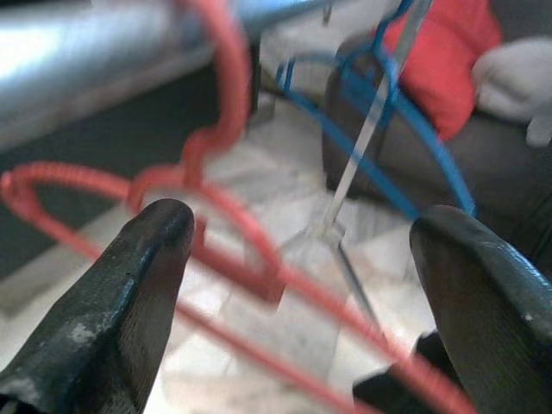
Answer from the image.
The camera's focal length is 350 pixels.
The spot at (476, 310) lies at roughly 7.0 cm from the camera.
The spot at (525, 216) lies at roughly 92.1 cm from the camera.
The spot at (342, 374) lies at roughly 81.4 cm from the camera.
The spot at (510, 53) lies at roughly 87.3 cm from the camera.
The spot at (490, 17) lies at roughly 112.0 cm from the camera.
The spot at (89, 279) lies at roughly 6.4 cm from the camera.
